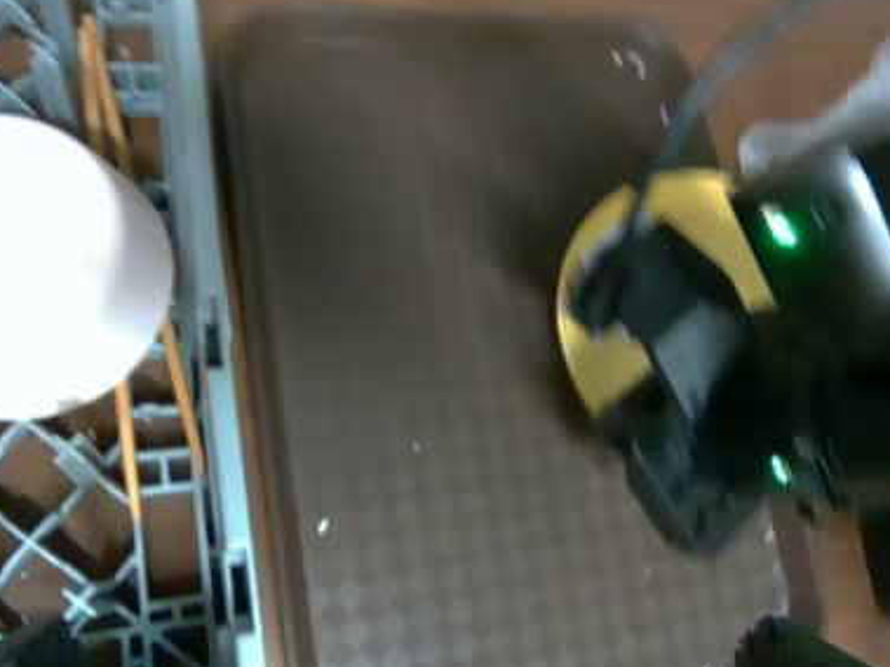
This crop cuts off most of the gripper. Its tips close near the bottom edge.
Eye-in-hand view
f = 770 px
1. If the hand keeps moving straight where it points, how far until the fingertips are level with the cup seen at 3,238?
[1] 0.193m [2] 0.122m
1
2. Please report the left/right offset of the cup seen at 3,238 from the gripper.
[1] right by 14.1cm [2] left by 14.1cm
2
